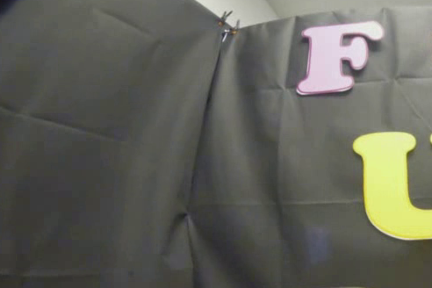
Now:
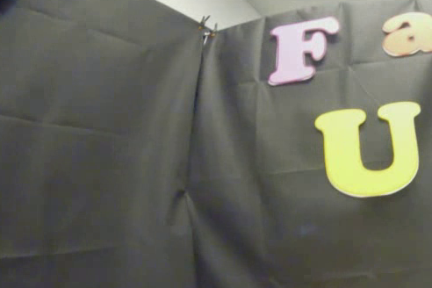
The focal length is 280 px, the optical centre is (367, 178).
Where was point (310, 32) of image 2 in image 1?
[349, 37]
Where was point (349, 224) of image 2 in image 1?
[386, 268]
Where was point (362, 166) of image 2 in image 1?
[409, 202]
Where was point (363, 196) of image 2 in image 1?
[409, 238]
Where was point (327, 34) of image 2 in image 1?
[369, 41]
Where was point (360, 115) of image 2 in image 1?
[409, 140]
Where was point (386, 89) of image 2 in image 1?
out of view
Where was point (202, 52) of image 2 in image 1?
[220, 50]
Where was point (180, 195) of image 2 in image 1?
[180, 219]
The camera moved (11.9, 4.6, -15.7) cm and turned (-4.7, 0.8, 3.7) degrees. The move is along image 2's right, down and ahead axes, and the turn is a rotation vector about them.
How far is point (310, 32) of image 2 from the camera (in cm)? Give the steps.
Same point in image 1: (349, 37)
Lens distortion: too large to triangulate
Estimated depth ≈ 101.6 cm
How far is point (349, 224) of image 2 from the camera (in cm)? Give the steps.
Same point in image 1: (386, 268)
Lens distortion: too large to triangulate
Estimated depth ≈ 87.3 cm
